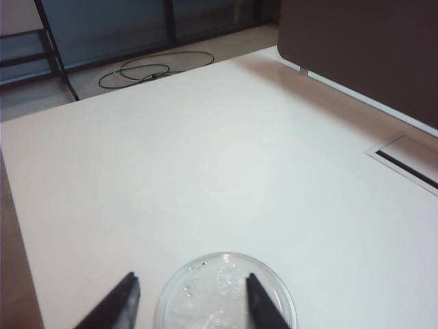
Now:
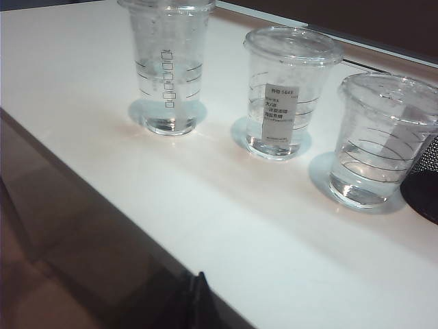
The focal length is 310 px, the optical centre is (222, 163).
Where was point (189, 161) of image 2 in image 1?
out of view
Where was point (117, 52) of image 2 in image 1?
[184, 195]
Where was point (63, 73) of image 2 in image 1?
[119, 245]
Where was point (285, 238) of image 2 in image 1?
out of view
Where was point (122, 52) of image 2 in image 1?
[190, 195]
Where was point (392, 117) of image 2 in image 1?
out of view
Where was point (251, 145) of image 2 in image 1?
out of view
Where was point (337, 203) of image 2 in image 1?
out of view
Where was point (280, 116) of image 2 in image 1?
out of view
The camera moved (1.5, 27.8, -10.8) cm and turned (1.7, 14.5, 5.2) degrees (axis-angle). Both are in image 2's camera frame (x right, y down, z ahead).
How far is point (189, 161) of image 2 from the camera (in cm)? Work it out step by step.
In image 1: out of view, so can't triangulate
Estimated depth ≈ 33.8 cm
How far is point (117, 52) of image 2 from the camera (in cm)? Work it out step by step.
In image 1: (184, 195)
Lens distortion: small
Corrected for the turn = (184, 195) rotated by (-1.7, -14.5, -5.2) degrees = (104, 214)
Parallax in y = 214 - 52 = 162 px
Pixels from centre = 214 - 163 = 51 px
Depth = (focal length · move down - pixels from centre · move ahead) / parallax = (310 · 27.8 - 51 · (-10.8)) / 162 = (8618 - (-550.8)) / 162 = 9168.8 / 162 = 56.6 cm
